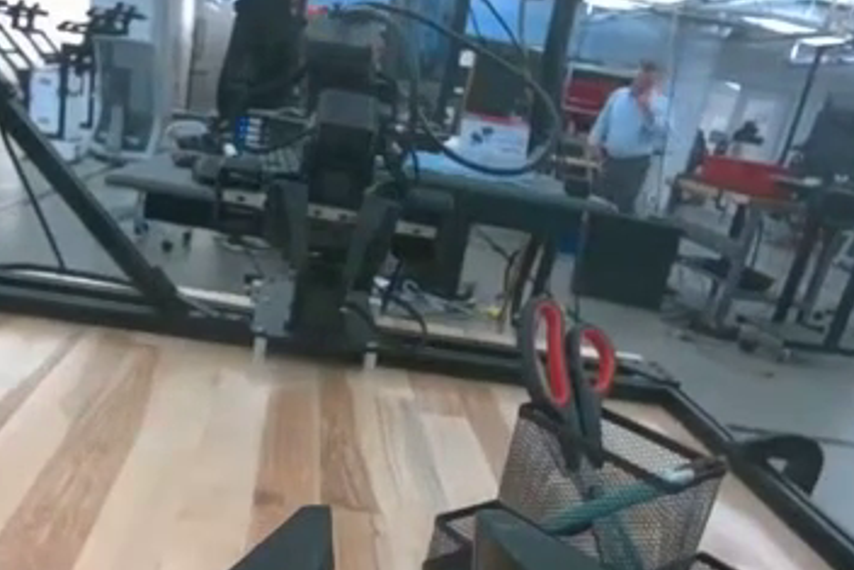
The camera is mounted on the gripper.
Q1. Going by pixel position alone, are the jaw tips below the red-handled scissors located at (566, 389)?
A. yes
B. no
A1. A

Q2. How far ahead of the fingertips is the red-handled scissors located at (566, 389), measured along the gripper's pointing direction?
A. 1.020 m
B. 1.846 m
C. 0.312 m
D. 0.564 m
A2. C

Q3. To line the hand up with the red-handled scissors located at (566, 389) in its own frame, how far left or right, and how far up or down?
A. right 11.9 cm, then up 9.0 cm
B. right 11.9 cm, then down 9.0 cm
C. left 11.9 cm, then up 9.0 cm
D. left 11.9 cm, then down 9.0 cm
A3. B

